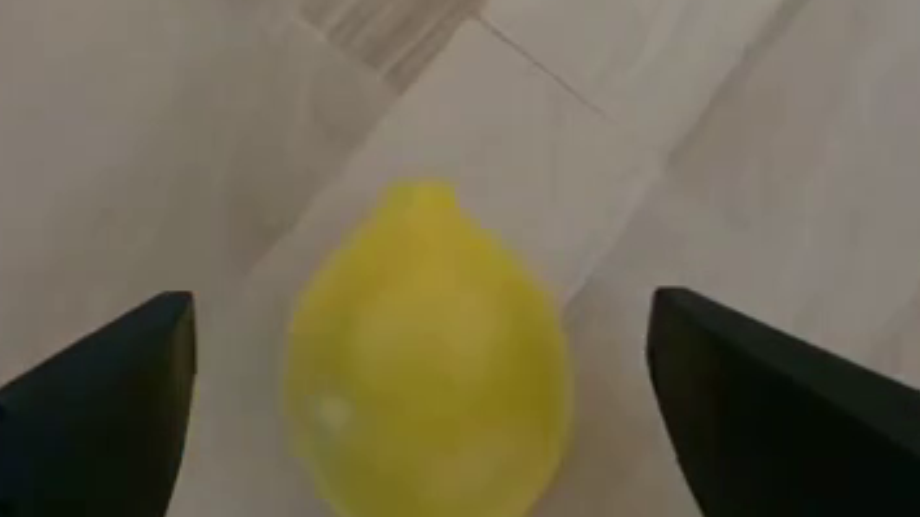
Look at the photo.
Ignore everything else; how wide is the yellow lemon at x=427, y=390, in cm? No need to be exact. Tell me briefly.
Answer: 4 cm, roughly.
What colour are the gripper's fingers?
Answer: Black
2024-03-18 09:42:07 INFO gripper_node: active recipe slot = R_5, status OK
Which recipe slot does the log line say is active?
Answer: The active recipe slot is R_5.
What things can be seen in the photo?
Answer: A lemon on a wood-patterned surface, with two dark gripper fingers at the sides.
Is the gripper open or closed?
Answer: The gripper is open, with its two fingers apart.
